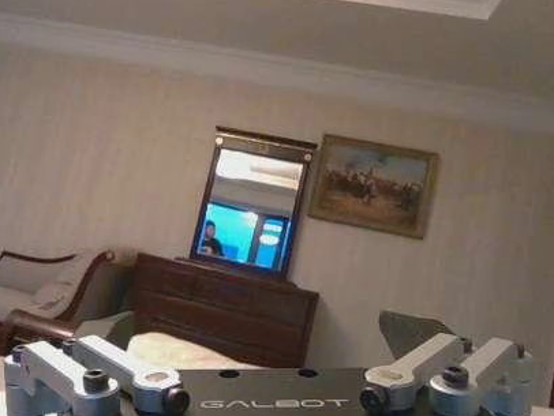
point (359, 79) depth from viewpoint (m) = 3.87
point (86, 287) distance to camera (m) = 3.06
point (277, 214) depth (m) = 3.74
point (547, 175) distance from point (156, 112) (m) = 2.73
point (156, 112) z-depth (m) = 3.92
